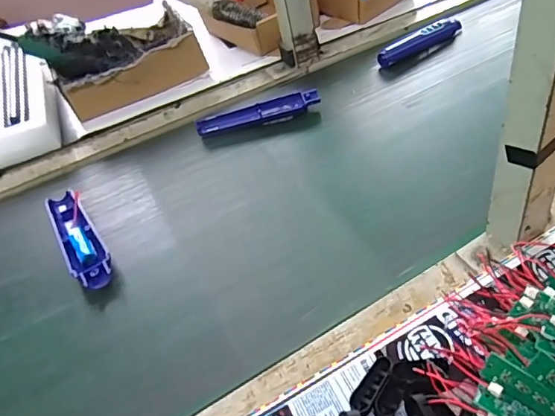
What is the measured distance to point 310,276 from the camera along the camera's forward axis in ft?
1.660

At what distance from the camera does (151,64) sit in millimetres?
744

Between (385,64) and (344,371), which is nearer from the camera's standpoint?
(344,371)

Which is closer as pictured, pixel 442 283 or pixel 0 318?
pixel 442 283

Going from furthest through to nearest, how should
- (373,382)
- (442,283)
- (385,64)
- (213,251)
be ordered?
1. (385,64)
2. (213,251)
3. (442,283)
4. (373,382)

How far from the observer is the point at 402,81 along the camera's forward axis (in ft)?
2.430

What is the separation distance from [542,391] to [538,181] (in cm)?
16.8

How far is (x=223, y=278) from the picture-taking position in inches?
20.69

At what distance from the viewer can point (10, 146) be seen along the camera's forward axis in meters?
0.722

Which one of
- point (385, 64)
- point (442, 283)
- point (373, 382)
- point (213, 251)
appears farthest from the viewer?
point (385, 64)

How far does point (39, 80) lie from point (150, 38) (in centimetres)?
20.5

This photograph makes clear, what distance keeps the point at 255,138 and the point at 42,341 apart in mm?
336

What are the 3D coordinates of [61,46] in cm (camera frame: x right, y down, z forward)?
(-31.0, -23.7, 75.4)

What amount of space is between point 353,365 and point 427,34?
0.570 meters

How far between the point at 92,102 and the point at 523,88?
59.5 centimetres

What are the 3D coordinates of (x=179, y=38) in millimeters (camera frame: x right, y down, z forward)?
(-144, -256, 751)

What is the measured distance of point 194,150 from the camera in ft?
2.270

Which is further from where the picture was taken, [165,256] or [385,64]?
[385,64]

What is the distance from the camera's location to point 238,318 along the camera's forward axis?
49.3 centimetres

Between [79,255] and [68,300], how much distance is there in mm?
50

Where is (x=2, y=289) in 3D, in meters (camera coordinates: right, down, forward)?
(-0.289, 0.084, 0.582)

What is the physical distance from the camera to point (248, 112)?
0.697 m

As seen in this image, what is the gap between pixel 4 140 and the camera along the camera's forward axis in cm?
72.8
